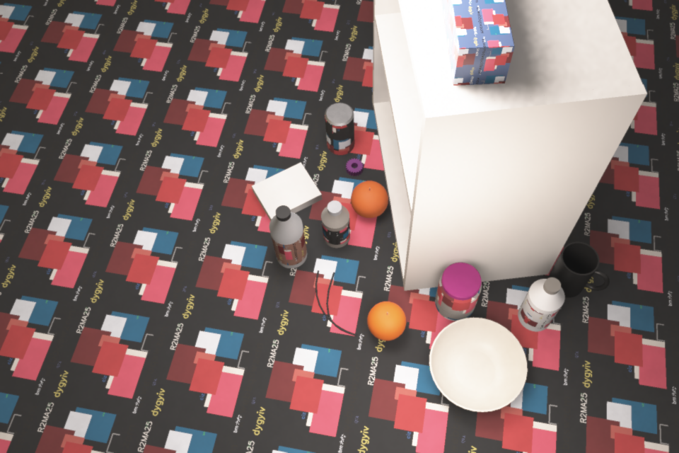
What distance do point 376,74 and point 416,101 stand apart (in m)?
0.305

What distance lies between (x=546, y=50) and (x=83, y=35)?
4.400 ft

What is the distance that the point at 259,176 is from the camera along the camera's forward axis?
5.329ft

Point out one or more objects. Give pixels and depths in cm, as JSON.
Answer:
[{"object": "bowl", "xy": [478, 364], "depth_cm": 138.3}, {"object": "jar", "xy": [458, 291], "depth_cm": 133.5}]

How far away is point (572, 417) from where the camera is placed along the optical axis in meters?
1.331

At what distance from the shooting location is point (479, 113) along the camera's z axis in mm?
956

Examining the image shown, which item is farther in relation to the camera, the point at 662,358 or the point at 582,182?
the point at 662,358

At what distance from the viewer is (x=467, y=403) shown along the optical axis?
132.4 cm

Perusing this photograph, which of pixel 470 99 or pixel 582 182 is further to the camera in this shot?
pixel 582 182

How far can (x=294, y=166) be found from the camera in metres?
1.605

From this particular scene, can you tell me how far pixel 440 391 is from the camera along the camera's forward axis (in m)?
1.316

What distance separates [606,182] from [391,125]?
1.692ft

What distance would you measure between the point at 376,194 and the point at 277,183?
0.240 m

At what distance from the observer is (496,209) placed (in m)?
1.203

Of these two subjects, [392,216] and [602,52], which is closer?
[602,52]

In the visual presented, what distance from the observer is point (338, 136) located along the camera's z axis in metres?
1.578

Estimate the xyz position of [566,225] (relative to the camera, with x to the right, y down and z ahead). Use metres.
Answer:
(0.423, -0.002, 1.286)

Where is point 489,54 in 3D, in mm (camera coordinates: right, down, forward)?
(200, -231, 922)
